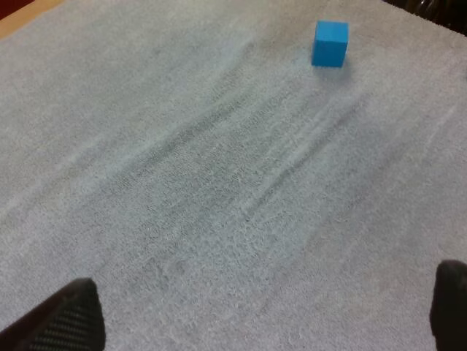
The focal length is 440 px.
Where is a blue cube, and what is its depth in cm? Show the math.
Position in the image: (330, 43)
Edge pixels: (314, 43), (347, 45)
Size in the image = √((347 - 314)² + (45 - 43)²) = 33 px
Actual size ≈ 3.9 cm
Depth = focal length · actual size / size in the image = 440 · 3.9 / 33 = 52.0 cm
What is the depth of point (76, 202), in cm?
44.0
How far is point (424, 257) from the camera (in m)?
0.406
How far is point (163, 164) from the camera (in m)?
0.470
